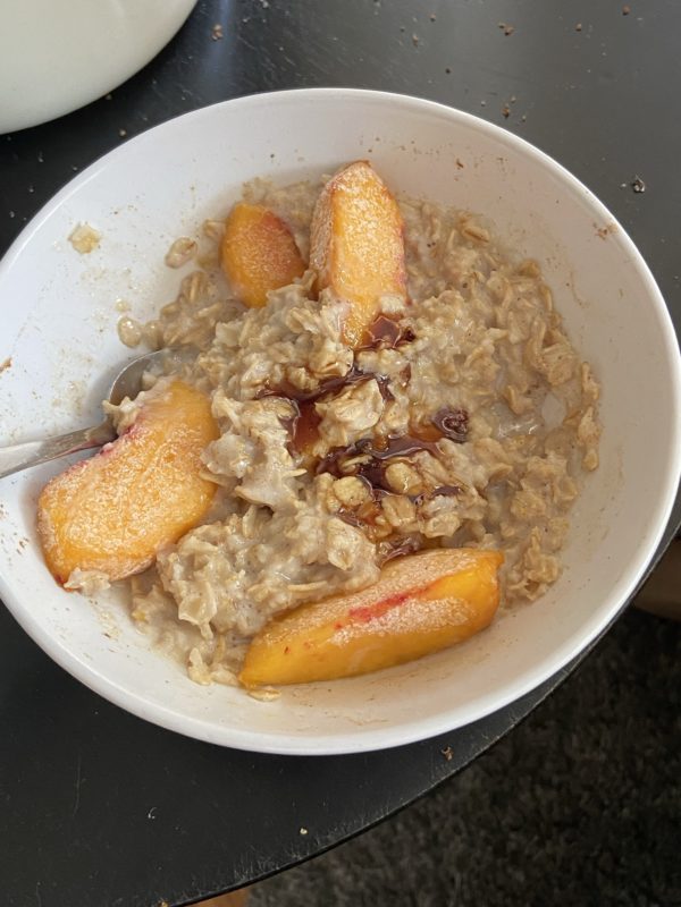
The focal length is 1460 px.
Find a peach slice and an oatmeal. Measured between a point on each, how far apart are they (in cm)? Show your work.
Peach slice: at (380, 620), depth ~ 34.1 cm
Oatmeal: at (368, 429), depth ~ 36.0 cm
Gap in the image plane ~ 4.5 cm
Depth gap = 36.0 - 34.1 = 1.9 cm
Straight-line distance = sqrt(gap in the image plane**2 + depth gap**2) = sqrt(4.5**2 + 1.9**2) = 4.9 cm
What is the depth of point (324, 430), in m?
0.360
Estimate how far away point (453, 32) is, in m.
0.445
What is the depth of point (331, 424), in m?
0.358
